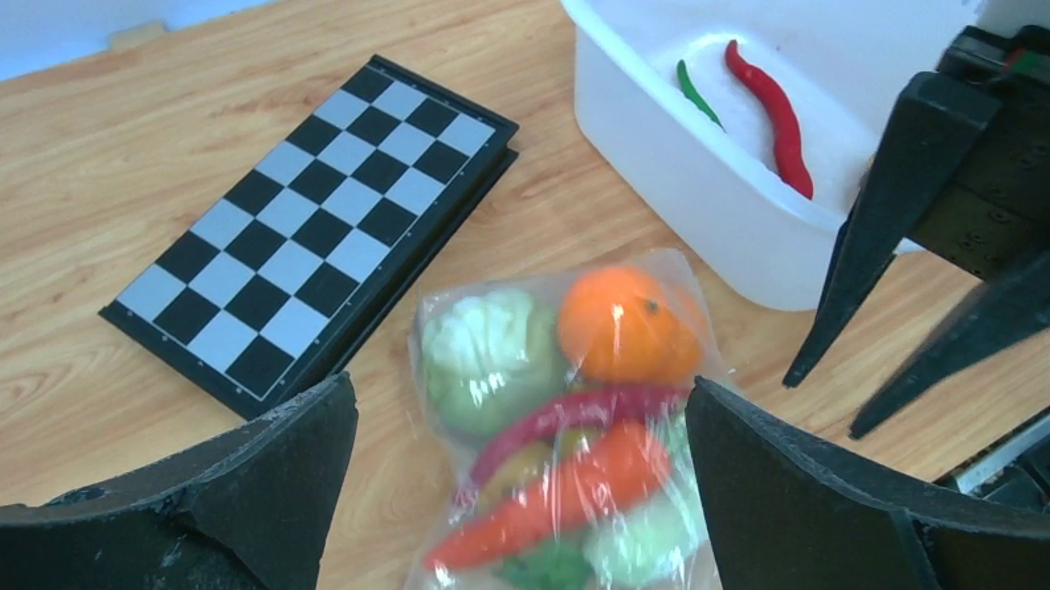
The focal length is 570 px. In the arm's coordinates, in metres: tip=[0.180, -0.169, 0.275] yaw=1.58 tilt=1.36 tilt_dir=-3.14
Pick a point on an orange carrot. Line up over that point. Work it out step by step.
Orange carrot: at (604, 479)
Where the gripper would land: (518, 502)
Error right in the image: about 0.046 m
Error up in the image: about 0.011 m
Image right, in the arm's axes = (cos(yaw), sin(yaw)) = (cos(1.58), sin(1.58)) = (-0.009, 1.000)
Image up, in the arm's axes = (-sin(yaw), cos(yaw)) = (-1.000, -0.009)
Move = error right * image right + error up * image up = 0.046 * (-0.009, 1.000) + 0.011 * (-1.000, -0.009) = (-0.011, 0.046) m
New position = tip + move = (0.180, -0.169) + (-0.011, 0.046) = (0.169, -0.123) m
Length of the move = sqrt((-0.011)^2 + 0.046^2) = 0.047 m
Lined up before the move (within 0.02 m)? 0.047 >= 0.02, so no
